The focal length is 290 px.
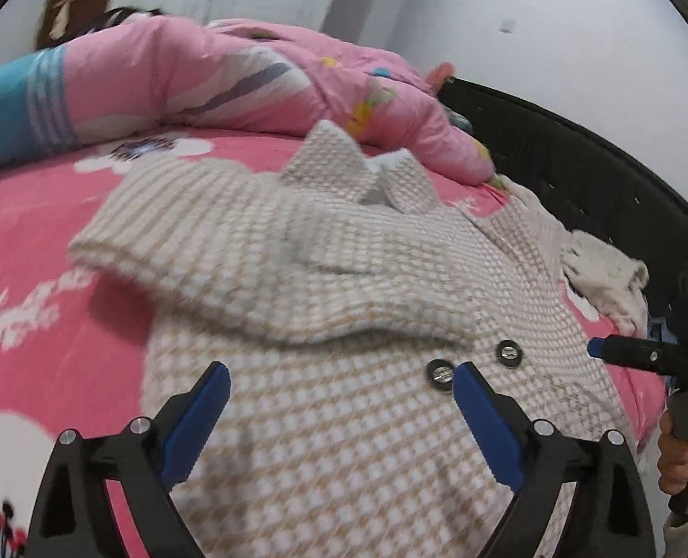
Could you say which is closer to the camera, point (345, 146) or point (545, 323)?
point (545, 323)

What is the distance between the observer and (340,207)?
345 millimetres

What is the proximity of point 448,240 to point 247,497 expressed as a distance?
1.174 ft

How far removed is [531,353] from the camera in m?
0.241

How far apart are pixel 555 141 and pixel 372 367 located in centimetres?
106.9

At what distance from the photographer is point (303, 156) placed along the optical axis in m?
0.366

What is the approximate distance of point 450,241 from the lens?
0.370 meters

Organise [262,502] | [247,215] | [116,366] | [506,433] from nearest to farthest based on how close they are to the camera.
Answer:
[506,433] → [262,502] → [116,366] → [247,215]

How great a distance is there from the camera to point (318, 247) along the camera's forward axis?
226mm

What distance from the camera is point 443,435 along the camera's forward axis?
153 mm

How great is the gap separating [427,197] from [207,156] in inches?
14.08

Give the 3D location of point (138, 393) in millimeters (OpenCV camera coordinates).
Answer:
(-114, 63, 124)

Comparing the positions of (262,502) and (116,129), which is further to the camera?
(116,129)

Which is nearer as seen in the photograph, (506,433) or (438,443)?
(506,433)

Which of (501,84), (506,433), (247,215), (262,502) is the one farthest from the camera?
(501,84)

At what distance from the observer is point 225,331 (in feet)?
0.543

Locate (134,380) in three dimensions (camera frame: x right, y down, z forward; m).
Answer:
(-0.120, 0.057, 0.128)

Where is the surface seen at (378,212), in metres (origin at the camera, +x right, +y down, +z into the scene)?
(0.044, -0.085, 0.365)

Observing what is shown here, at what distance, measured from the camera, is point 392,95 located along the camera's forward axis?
0.624 metres

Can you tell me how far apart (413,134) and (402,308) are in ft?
2.202

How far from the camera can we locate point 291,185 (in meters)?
0.360

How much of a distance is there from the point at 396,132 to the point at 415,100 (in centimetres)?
10.9

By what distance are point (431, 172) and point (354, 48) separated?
1.476ft
